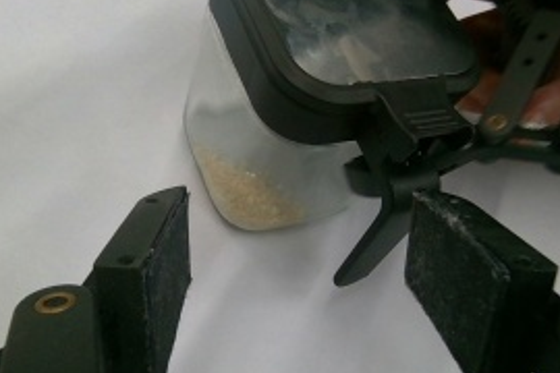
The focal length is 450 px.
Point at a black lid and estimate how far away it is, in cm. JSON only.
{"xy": [341, 34], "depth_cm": 13.5}
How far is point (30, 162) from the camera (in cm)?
17.8
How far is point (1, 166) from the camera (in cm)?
17.4
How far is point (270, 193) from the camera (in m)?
0.177
